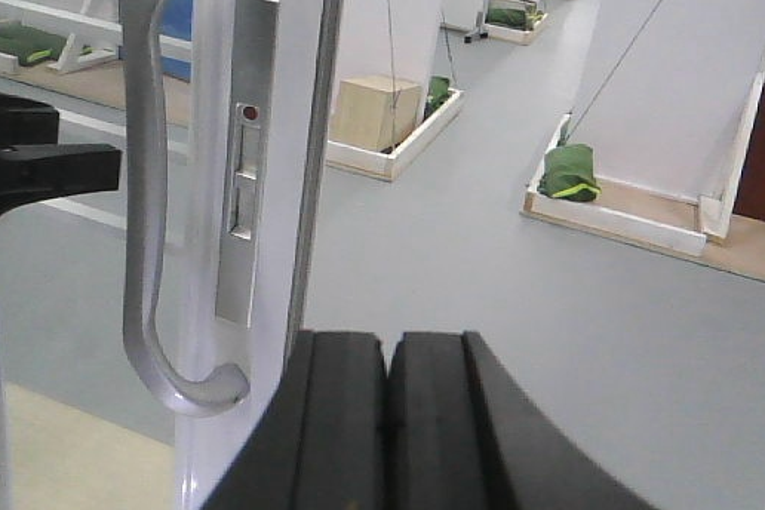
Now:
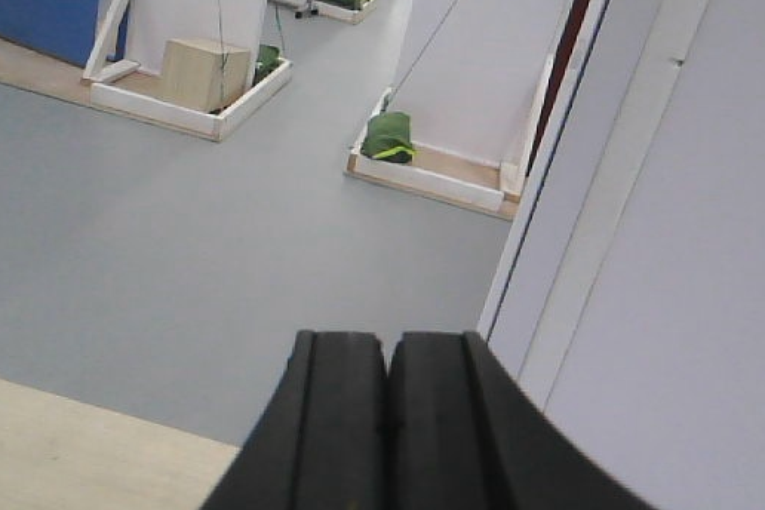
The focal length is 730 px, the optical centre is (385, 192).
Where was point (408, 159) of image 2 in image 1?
[592, 197]
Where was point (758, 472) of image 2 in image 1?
out of view
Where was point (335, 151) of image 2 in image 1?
[510, 188]
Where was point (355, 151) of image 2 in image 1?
[532, 190]
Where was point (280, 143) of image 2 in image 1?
[453, 180]
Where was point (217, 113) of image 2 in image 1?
[388, 152]
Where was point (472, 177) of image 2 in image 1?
[666, 215]
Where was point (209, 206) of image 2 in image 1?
[383, 254]
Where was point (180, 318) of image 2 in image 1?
hidden
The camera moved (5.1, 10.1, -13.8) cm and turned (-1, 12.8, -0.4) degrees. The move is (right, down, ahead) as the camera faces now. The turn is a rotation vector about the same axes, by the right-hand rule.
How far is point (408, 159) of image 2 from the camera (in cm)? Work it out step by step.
Same point in image 1: (592, 197)
Lens distortion: small
Without the rotation = (592, 197) rotated by (1, -12.8, 0.4) degrees = (424, 185)
Disparity in y = 185 - 159 = 26 px
Pixels from centre = 185 - 192 = -7 px
Depth = (focal length * move down - pixels from centre * move ahead) / disparity = (730 * 10.1 - (-7) * (-13.8)) / 26 = (7373 - 96.6) / 26 = 7276.4 / 26 = 279.9 cm
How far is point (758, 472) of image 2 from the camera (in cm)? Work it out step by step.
Same point in image 1: out of view, so can't triangulate
Depth by eye: about 59.9 cm
